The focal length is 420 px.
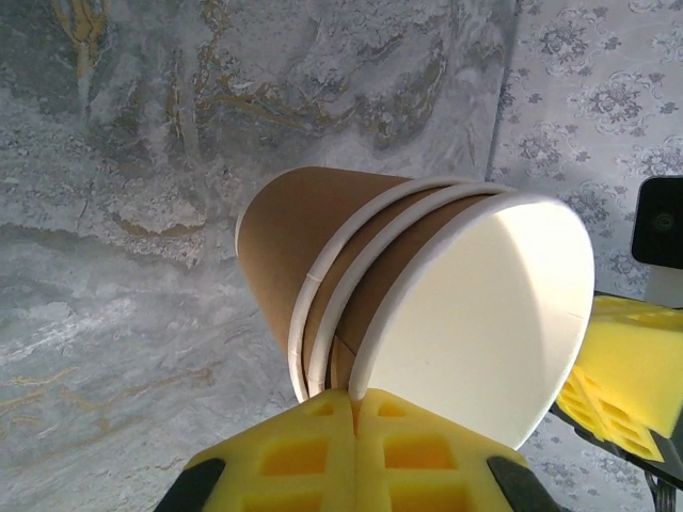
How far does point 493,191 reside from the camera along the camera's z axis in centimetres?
9.9

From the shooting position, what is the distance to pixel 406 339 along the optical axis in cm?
13.2

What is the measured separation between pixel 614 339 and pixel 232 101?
171mm

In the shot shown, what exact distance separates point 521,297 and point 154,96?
0.147 m

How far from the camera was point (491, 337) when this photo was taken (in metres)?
0.136

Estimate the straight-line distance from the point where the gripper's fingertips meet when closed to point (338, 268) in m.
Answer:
0.033

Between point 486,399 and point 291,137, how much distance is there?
15.2 centimetres

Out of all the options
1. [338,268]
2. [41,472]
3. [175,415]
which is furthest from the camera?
[175,415]

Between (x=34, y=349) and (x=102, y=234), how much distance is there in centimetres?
4.6

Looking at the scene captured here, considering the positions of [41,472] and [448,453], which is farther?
[41,472]

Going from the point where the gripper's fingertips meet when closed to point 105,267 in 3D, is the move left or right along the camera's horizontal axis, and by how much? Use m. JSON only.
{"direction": "left", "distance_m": 0.092}

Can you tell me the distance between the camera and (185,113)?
0.540 feet

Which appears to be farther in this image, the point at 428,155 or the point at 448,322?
the point at 428,155

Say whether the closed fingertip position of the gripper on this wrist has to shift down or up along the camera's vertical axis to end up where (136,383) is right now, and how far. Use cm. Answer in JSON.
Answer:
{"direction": "down", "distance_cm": 2.1}

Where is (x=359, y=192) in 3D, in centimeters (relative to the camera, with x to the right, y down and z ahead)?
(0.3, -1.7, 11.0)

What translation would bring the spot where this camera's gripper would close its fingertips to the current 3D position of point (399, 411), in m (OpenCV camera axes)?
(0.009, -0.006, -0.014)

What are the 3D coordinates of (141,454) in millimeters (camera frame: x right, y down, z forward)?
(-97, 94, 196)

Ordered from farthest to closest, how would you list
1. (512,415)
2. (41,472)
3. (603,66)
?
(603,66) → (41,472) → (512,415)

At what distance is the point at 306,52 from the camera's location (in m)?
0.205

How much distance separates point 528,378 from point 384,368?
0.048m

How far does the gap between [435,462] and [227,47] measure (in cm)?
17.0

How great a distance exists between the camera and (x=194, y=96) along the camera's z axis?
165 millimetres

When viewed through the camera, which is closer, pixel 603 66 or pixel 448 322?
pixel 448 322

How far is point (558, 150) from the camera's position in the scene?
0.490 metres

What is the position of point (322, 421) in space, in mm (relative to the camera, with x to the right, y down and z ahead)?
(-4, 30, 75)

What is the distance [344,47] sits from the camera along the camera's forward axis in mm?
224

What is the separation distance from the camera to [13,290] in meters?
0.135
